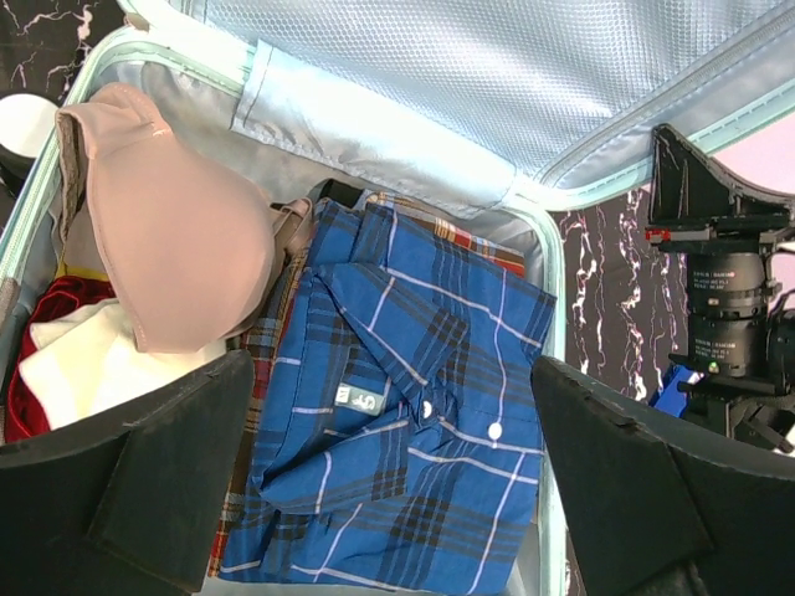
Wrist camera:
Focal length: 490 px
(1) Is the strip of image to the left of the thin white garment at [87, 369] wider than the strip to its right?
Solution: no
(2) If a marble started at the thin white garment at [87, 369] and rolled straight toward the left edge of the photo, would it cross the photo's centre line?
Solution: no
